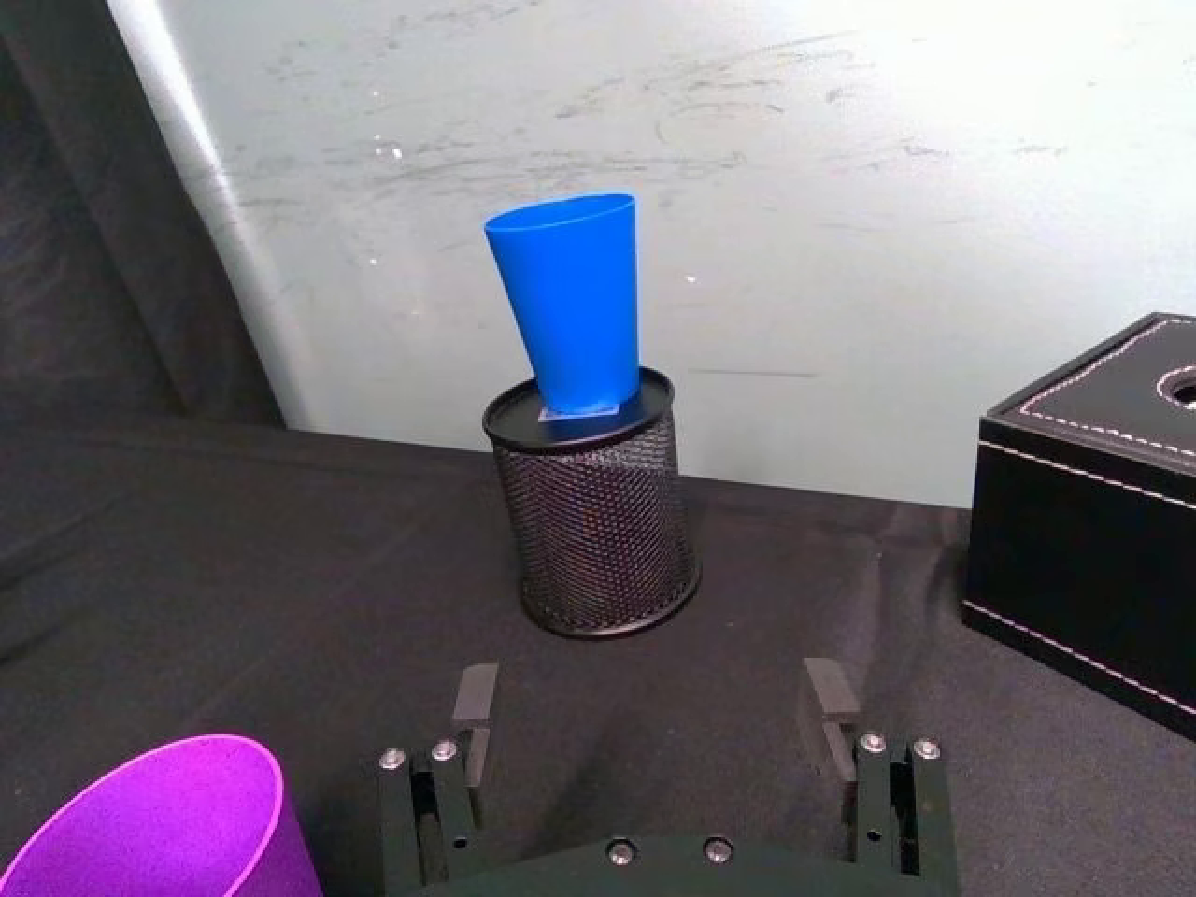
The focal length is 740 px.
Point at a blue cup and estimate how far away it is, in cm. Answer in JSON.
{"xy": [570, 299], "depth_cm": 28.5}
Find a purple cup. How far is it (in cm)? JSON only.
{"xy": [141, 823], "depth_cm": 19.1}
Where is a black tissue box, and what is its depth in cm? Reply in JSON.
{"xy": [1105, 507], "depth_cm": 23.1}
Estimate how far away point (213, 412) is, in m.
0.913
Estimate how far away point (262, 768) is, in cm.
19.0
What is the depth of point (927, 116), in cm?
51.1
